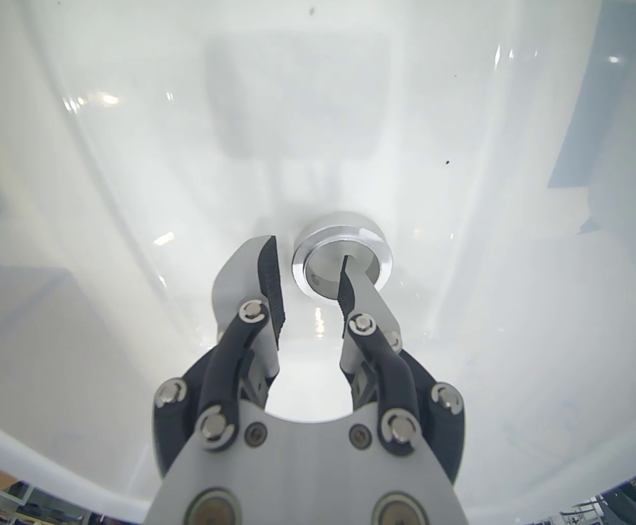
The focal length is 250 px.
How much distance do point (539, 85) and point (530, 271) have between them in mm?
96

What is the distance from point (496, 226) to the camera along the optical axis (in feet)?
0.40

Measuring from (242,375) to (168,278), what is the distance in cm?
10.2

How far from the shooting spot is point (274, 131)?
0.328 feet

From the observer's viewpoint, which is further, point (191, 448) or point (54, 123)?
point (54, 123)

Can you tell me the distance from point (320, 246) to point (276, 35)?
0.273ft

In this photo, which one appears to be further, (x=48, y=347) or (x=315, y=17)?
(x=48, y=347)

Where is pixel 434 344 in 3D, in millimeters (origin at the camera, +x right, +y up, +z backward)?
(83, -58, -176)

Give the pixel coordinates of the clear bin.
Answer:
(191, 142)

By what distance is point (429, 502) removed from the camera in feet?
0.16

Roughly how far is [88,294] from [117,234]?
0.199 ft

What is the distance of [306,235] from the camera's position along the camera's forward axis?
0.12m

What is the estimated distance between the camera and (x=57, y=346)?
12.9cm

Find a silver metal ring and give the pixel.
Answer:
[347, 228]

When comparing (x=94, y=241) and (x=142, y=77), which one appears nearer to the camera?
(x=142, y=77)

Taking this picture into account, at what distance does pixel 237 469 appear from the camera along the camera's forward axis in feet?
0.17

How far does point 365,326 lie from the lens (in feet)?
0.29

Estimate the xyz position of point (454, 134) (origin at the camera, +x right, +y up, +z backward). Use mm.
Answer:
(56, 53, -100)

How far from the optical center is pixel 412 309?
15.6cm
